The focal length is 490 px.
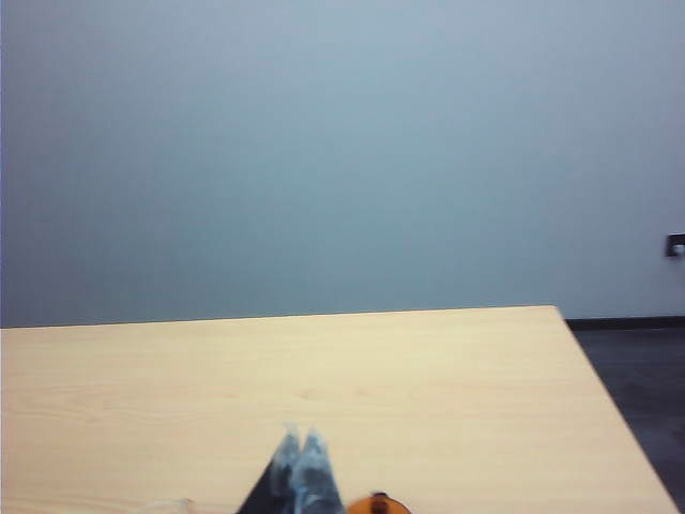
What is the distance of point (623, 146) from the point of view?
1724 millimetres

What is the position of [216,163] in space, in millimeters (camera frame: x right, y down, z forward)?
(-501, -350, 1852)

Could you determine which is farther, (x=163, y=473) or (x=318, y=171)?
(x=318, y=171)

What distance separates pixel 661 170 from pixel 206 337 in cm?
172.7

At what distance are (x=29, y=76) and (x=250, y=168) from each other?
32.43 inches

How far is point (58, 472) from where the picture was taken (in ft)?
1.694

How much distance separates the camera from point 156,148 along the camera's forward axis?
1.837 m

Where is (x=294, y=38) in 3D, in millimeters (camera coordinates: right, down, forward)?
(-180, -725, 1631)

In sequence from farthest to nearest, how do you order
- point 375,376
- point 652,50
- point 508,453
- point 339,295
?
point 339,295 > point 652,50 > point 375,376 > point 508,453

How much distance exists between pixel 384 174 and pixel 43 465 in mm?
1482

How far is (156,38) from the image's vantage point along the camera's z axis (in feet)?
5.388

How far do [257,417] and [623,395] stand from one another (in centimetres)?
154.9

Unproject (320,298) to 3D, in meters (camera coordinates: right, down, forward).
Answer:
(-0.119, 0.181, 2.058)

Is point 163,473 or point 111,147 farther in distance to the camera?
point 111,147

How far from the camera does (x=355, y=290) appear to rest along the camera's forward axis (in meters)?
2.047

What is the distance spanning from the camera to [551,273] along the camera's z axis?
1964 millimetres

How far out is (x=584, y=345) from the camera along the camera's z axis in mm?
1965

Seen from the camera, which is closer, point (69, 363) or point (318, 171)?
point (69, 363)

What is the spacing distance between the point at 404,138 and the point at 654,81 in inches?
33.33

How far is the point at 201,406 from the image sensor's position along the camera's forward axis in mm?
596

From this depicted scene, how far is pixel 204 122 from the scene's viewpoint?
178.0 centimetres

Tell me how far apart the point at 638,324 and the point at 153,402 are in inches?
78.78

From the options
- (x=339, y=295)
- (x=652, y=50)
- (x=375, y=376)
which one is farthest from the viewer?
(x=339, y=295)
